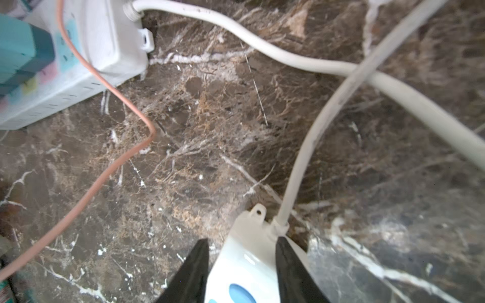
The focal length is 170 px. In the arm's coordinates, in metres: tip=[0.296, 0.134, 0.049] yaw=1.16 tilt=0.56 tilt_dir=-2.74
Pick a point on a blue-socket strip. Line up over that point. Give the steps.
Blue-socket strip: pixel (246, 257)
Spot straight below the gripper: (260, 217)
Error right in the image ≈ 0.002 m
Error up in the image ≈ -0.009 m
Image right, in the arm's axes = (cos(yaw), sin(yaw)) = (cos(1.16), sin(1.16)) = (0.399, 0.917)
Image up, in the arm's axes = (-sin(yaw), cos(yaw)) = (-0.917, 0.399)
Move = error right × image right + error up × image up = 0.002 × (0.399, 0.917) + (-0.009) × (-0.917, 0.399) = (0.009, -0.002) m
New position = tip + move = (0.296, 0.134) + (0.009, -0.002) = (0.305, 0.132) m
Distance to move = √(0.009² + (-0.002)²) = 0.009 m
Lined up already (within 0.02 m)? 0.009 < 0.02, so yes
